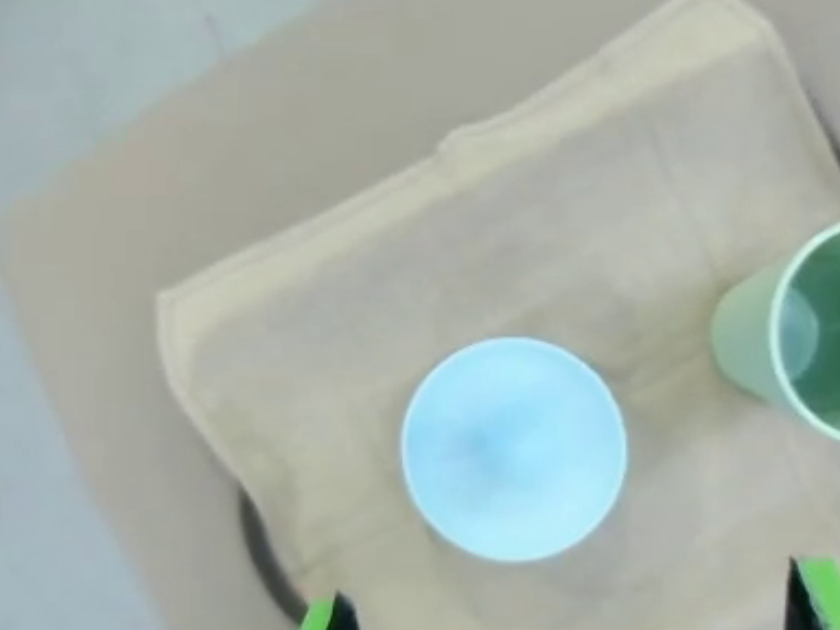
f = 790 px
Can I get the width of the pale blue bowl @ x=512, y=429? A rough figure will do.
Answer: To fit around the pale blue bowl @ x=512, y=429, the fingers should spread 11 centimetres.
